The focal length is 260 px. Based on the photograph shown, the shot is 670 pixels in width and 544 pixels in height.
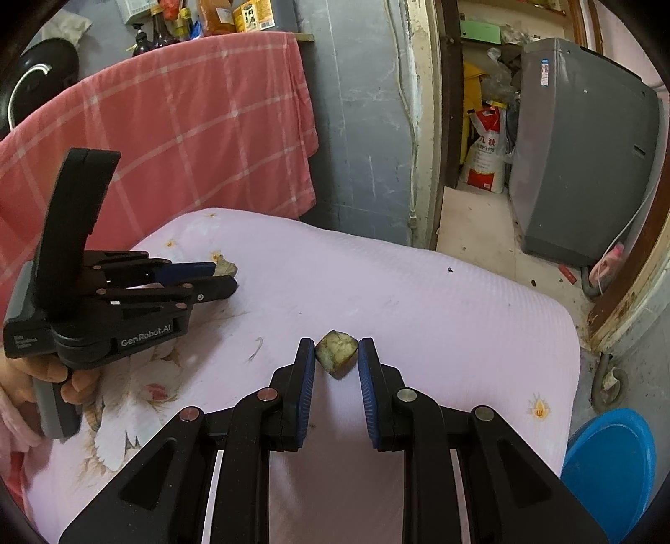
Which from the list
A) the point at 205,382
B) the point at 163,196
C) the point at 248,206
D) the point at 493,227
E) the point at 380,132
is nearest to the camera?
the point at 205,382

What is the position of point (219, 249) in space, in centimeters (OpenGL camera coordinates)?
(-10.6, 2.8, -22.4)

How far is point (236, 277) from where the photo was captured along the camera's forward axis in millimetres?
199

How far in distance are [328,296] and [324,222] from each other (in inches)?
24.46

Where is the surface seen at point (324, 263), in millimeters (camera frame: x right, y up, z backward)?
(-6, 12, -192)

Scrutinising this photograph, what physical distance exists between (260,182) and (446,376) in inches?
17.20

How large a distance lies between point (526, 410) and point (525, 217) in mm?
992

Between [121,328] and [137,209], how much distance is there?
0.842 feet

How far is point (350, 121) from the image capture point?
1.628 feet

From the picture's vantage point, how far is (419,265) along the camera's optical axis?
0.582 feet

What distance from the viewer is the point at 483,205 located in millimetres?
1086

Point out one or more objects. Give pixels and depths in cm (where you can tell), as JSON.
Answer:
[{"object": "sack", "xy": [483, 147], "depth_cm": 104.2}, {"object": "small yellowish-green scrap", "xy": [336, 350], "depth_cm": 12.3}, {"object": "bark", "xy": [225, 267], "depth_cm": 20.6}, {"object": "grey washing machine", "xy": [586, 147]}, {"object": "blue bin", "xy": [606, 465]}, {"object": "pink checked cloth", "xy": [188, 126], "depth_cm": 26.9}]

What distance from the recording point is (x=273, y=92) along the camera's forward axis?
0.36 meters

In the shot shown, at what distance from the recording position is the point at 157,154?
0.25 metres

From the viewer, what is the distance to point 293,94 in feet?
1.31

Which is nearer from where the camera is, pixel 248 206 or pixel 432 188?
pixel 248 206

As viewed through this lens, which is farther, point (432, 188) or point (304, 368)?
point (432, 188)

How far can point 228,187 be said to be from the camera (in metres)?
0.38
